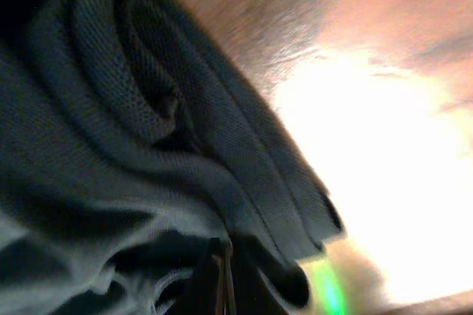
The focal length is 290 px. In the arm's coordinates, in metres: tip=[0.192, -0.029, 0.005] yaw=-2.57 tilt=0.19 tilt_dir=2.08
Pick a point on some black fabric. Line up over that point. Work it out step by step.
Black fabric: at (120, 158)
Where the gripper would land: (222, 233)
Offset right in the picture ≈ -0.030 m
Offset up in the picture ≈ 0.033 m
Picture right, in the arm's axes = (cos(yaw), sin(yaw)) = (cos(-2.57), sin(-2.57)) = (-0.841, -0.541)
Picture up, in the arm's axes = (-sin(yaw), cos(yaw)) = (0.541, -0.841)
Move = offset right · picture right + offset up · picture up = -0.030 · (-0.841, -0.541) + 0.033 · (0.541, -0.841) = (0.043, -0.012) m
Goal = tip + move = (0.192, -0.029) + (0.043, -0.012) = (0.235, -0.041) m
Distance to move = √(0.043² + (-0.012)²) = 0.045 m
Lined up before moving (within 0.02 m)? 0.045 ≥ 0.02, so no
